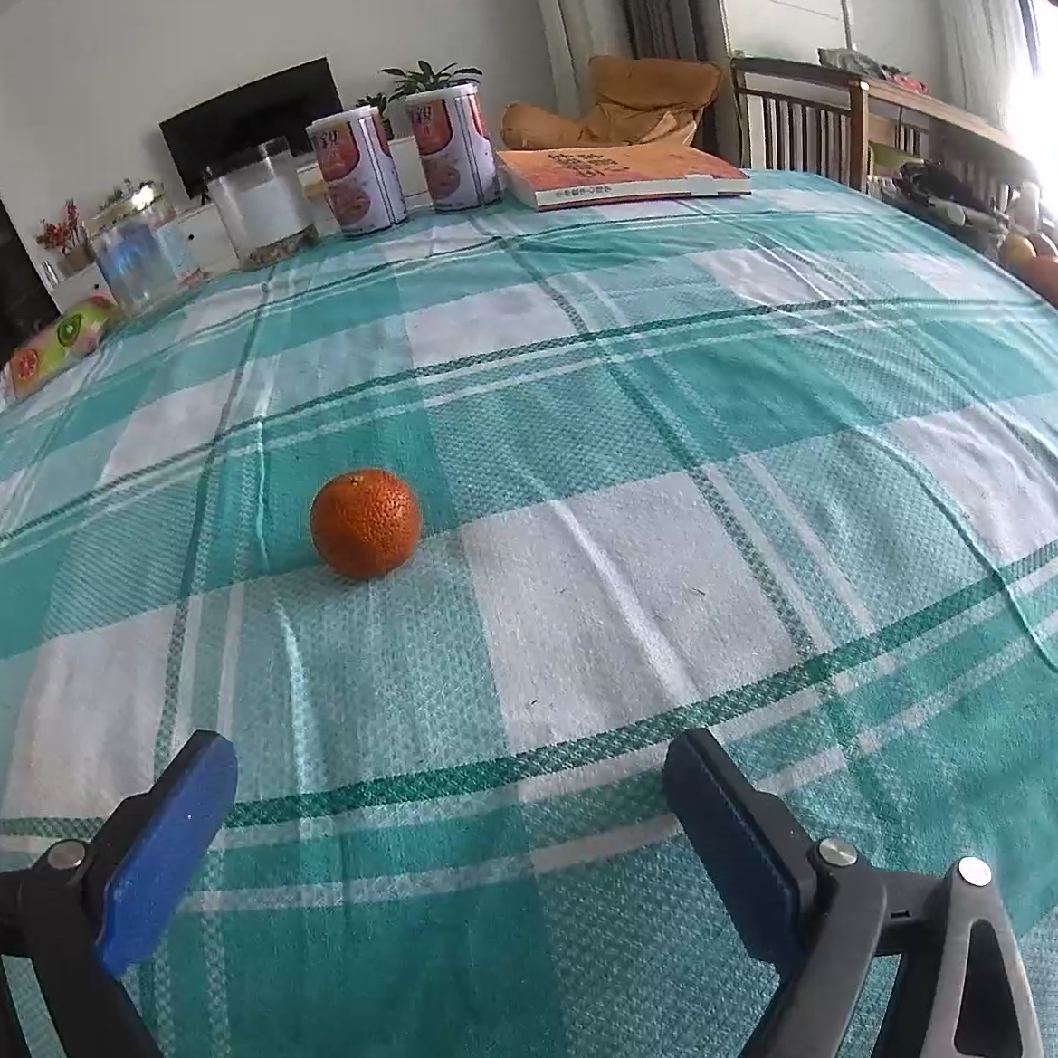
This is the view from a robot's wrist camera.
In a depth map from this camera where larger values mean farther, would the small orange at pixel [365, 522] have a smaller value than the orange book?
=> yes
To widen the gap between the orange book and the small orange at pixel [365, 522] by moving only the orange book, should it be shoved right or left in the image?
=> right
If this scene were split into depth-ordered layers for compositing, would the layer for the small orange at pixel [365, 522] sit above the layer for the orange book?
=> yes
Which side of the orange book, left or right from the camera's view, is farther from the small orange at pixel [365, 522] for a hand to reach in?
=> right
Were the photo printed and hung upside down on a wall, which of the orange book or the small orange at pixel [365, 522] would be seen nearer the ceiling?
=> the small orange
